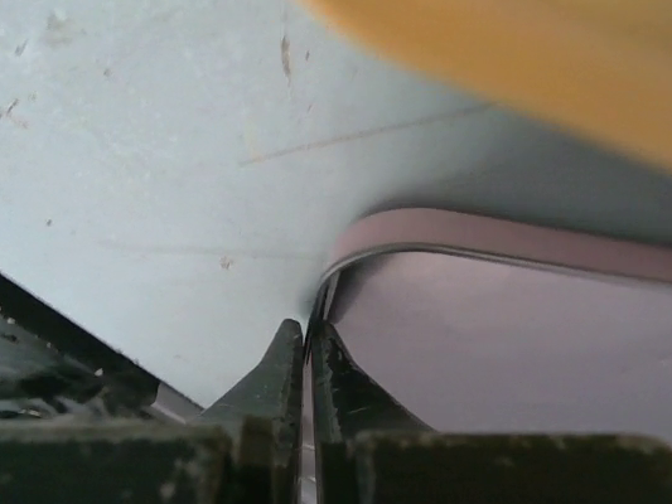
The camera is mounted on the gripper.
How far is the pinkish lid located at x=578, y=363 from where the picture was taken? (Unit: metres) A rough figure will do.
Its depth is about 0.15 m.
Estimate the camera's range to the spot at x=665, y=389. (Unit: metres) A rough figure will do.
Roughly 0.16 m from the viewpoint.
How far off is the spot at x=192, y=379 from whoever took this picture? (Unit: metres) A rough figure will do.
About 0.20 m from the camera.
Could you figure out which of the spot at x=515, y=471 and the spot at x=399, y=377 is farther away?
The spot at x=399, y=377 is more distant.
